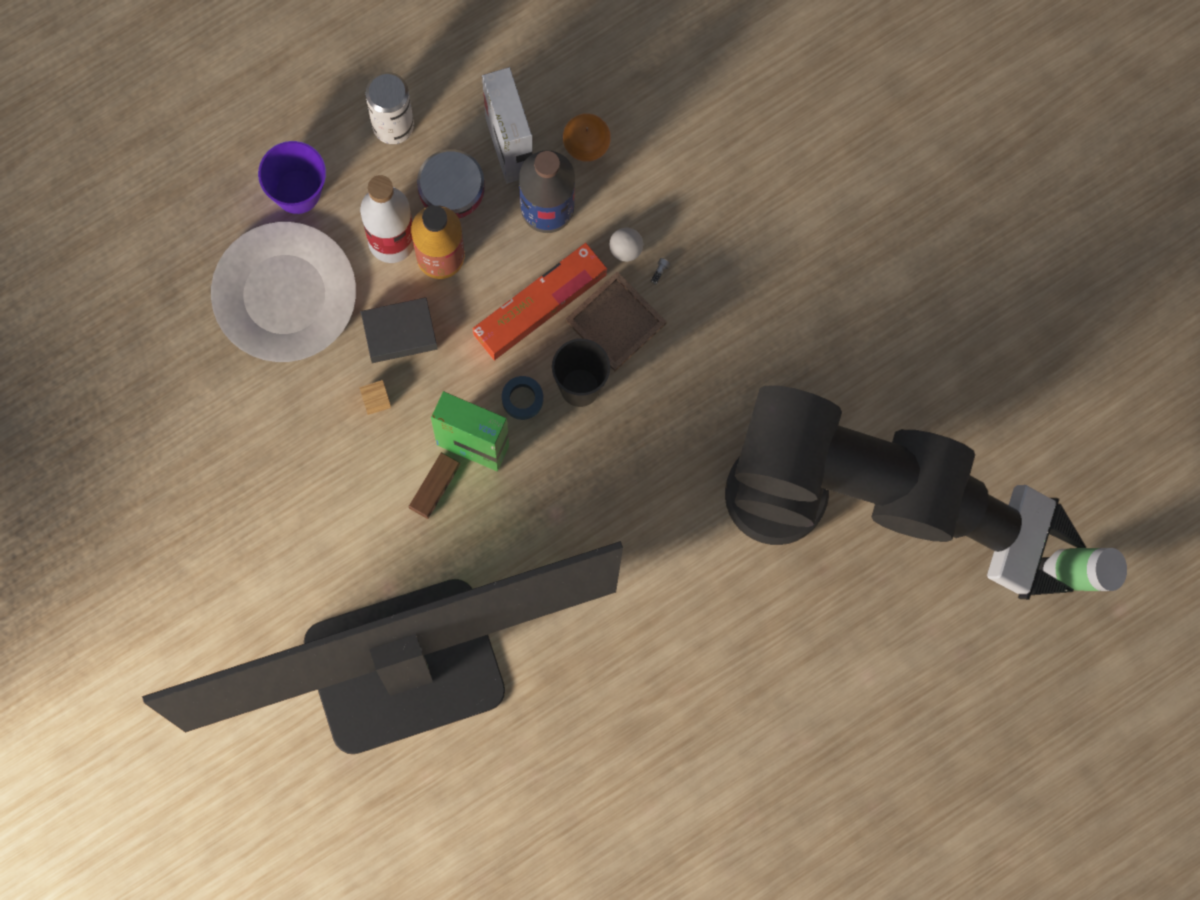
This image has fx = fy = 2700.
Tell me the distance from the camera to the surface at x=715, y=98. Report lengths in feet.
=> 11.4 feet
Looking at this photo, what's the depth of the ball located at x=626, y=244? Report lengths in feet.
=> 11.2 feet
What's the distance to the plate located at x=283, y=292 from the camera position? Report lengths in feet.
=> 11.2 feet
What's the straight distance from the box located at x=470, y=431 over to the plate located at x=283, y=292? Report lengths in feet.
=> 1.2 feet
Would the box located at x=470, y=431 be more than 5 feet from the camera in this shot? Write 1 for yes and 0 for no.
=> 1
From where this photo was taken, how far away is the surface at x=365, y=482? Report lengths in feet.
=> 11.1 feet
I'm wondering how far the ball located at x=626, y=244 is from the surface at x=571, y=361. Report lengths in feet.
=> 0.5 feet
